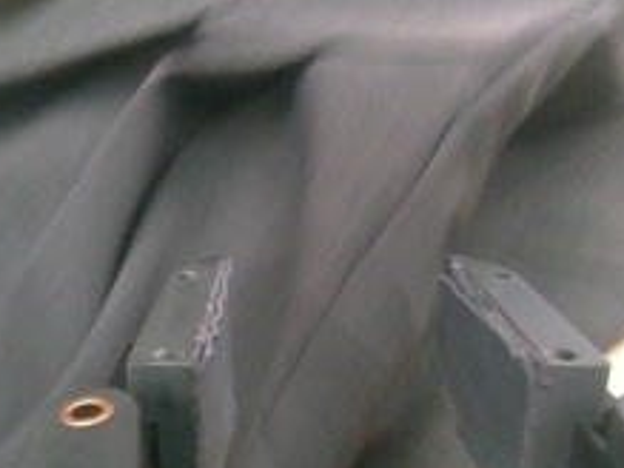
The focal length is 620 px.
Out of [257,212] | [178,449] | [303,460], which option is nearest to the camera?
[178,449]

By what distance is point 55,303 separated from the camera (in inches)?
7.07

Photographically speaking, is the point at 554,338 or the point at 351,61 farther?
the point at 351,61

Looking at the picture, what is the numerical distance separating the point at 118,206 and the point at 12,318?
0.05 meters

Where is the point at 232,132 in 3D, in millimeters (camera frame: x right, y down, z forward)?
(-27, -34, 212)

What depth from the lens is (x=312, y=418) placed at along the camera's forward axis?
0.523 ft

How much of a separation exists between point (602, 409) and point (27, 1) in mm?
242

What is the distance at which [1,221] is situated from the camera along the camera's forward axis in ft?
0.65

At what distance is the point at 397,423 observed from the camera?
0.16 meters

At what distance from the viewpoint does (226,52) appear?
0.22 metres

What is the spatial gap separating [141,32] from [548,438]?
0.650 feet

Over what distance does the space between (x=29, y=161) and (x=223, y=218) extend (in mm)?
73

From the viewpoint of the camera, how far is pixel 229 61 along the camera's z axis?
218 mm

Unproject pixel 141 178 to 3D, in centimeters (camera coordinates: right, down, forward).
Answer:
(-5.6, -1.8, 20.2)

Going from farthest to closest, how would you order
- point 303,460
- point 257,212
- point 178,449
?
point 257,212
point 303,460
point 178,449

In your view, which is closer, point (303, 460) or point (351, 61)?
point (303, 460)

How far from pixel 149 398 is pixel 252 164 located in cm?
13.9

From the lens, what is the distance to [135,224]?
0.20 m

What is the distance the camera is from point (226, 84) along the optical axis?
21.8 centimetres

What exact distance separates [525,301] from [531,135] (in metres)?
0.14

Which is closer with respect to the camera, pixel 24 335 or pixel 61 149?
pixel 24 335

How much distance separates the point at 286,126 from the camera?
0.685ft

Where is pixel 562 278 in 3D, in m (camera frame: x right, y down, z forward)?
(0.075, 0.013, 0.187)
